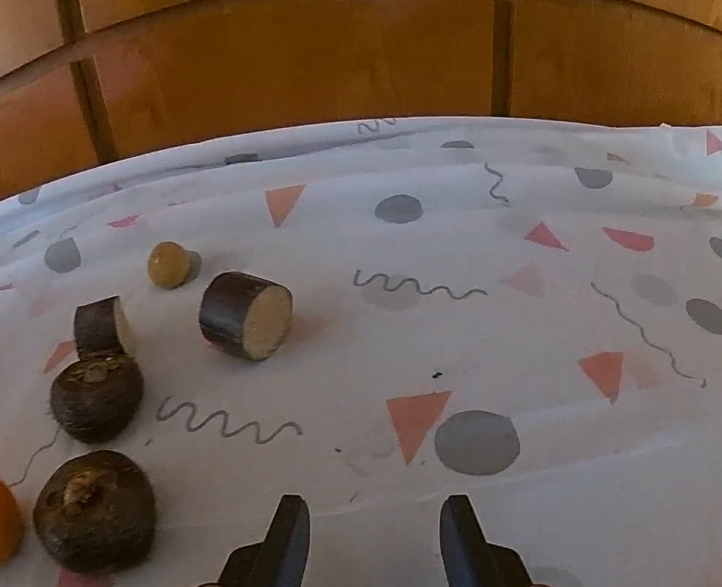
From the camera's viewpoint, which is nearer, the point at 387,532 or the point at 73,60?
the point at 387,532

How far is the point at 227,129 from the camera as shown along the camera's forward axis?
0.405m

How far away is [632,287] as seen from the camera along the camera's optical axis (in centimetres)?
22.5

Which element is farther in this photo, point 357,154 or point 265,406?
point 357,154

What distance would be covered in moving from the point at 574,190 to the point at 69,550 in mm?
326

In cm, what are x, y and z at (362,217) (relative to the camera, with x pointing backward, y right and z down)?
(-28.7, 0.1, -4.7)

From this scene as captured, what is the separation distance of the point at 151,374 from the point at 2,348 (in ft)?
0.421

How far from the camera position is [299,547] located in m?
0.095

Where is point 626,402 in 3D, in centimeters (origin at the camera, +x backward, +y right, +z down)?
(-16.1, 10.7, 4.0)

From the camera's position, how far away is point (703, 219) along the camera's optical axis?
0.950ft

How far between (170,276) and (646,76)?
18.73 inches

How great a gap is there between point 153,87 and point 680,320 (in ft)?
1.460

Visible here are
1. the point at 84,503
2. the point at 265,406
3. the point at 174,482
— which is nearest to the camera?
the point at 84,503

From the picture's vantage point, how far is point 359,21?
36.1cm

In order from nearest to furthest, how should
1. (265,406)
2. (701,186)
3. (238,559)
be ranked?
(238,559) < (265,406) < (701,186)

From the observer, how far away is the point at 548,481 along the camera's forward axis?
13.7cm

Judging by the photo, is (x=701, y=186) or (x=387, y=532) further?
(x=701, y=186)

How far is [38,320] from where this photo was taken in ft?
0.799

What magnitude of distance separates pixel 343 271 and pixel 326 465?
0.397ft

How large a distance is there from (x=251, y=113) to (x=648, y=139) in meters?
0.373

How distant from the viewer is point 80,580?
0.114m

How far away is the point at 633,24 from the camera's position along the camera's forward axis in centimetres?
35.2

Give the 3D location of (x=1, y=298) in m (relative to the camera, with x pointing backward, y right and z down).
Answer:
(-0.256, -0.251, -0.010)
